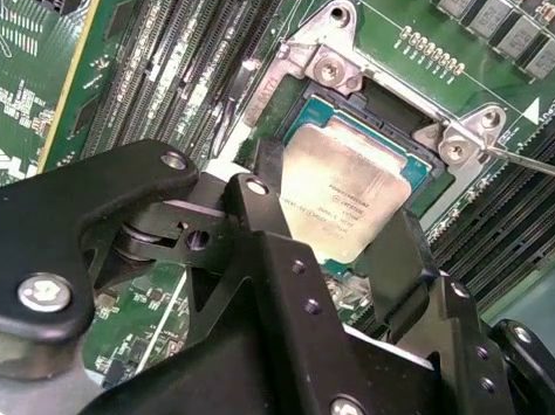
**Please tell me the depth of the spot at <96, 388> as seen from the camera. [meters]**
0.065 m

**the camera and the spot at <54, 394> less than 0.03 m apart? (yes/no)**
no

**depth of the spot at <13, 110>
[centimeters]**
15.1 cm

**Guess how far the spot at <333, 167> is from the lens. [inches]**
5.6 in

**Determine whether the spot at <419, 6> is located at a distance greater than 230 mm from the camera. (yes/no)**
no

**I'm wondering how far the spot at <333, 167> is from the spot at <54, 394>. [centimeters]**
10.1 cm

